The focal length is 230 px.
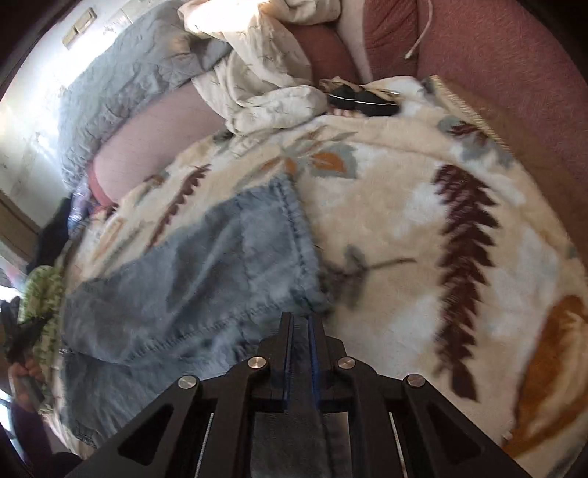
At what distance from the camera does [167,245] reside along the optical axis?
0.265m

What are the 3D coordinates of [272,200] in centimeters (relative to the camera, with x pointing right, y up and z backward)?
(-2.5, 6.0, -22.7)

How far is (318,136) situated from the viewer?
0.899ft

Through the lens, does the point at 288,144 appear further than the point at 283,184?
Yes

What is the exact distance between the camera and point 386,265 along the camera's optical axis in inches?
6.55

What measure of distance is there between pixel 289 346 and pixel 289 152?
0.266 meters

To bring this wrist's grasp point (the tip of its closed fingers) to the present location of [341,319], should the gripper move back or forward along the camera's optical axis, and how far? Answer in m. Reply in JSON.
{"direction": "forward", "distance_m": 0.030}

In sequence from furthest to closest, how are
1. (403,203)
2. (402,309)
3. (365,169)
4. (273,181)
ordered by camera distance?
(273,181) > (365,169) > (403,203) > (402,309)

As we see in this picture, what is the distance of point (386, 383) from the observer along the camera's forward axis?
0.214 ft

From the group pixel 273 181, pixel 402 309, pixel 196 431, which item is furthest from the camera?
pixel 273 181

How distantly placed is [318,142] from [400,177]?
126mm

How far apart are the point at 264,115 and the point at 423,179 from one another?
258mm

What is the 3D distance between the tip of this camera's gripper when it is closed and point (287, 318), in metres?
0.023

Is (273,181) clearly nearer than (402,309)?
No

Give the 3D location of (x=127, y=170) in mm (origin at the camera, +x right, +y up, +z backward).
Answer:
(-446, 232, -433)

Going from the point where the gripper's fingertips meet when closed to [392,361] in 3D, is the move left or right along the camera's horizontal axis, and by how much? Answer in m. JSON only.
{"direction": "right", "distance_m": 0.062}

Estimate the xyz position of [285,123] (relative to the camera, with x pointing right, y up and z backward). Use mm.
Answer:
(-19, 208, -303)

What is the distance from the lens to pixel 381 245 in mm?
176

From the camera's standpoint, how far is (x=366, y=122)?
0.825ft

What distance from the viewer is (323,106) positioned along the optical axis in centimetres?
29.1

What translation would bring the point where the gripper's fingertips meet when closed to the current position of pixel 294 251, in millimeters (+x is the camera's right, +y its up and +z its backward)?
(-3, 43, -62)

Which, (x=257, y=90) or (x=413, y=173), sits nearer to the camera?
(x=413, y=173)

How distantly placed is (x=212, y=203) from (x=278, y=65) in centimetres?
26.4

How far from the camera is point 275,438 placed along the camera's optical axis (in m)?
0.104

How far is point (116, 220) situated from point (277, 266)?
0.521 meters

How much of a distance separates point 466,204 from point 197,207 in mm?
329

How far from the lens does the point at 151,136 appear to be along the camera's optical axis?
39.0cm
